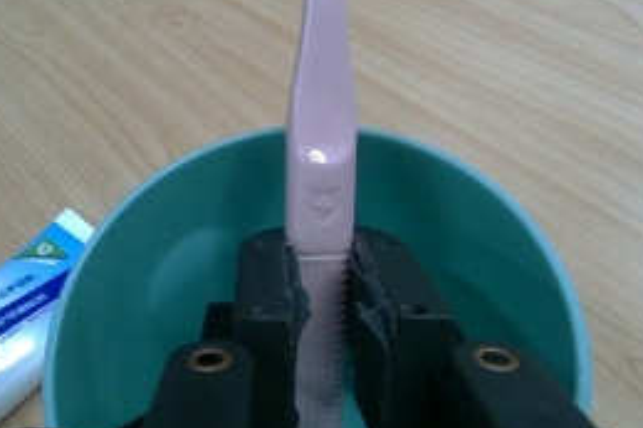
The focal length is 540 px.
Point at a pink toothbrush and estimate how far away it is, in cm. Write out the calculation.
Pixel: (320, 124)
Edges: (290, 240), (349, 242)
Size in the image = √((349 − 290)² + (242 − 240)²) = 59 px
Actual size ≈ 1.0 cm
Depth = focal length × actual size ÷ size in the image = 540 × 1.0 ÷ 59 = 9.2 cm
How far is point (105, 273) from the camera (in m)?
0.104
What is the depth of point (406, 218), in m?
0.119
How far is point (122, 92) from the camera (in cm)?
28.6
